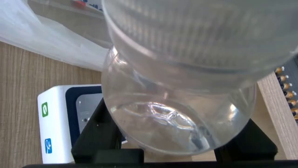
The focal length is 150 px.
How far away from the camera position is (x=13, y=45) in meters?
0.211

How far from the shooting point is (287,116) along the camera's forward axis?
7.86 inches

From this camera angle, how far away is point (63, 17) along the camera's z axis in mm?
291

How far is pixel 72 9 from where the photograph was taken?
30.8 centimetres

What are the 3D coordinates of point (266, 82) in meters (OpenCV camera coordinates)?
(0.168, 0.000, 0.215)

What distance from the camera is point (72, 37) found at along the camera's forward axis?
21.7cm

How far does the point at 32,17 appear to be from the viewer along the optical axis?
185 millimetres

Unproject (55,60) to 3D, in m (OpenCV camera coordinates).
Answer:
(-0.153, -0.035, 0.245)

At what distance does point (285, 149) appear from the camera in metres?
0.196

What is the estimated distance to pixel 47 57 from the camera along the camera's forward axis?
0.238 meters

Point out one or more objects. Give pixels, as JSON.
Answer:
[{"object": "bottle", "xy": [181, 107]}, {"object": "scanner", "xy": [60, 121]}]
